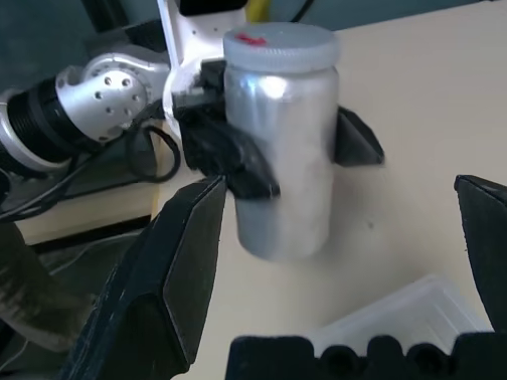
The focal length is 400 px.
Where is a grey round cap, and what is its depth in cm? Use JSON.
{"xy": [265, 46], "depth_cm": 17.1}
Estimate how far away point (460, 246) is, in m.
0.308
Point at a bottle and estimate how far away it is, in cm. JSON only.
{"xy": [282, 80], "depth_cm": 17.3}
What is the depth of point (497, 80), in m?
0.500
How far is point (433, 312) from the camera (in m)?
0.265
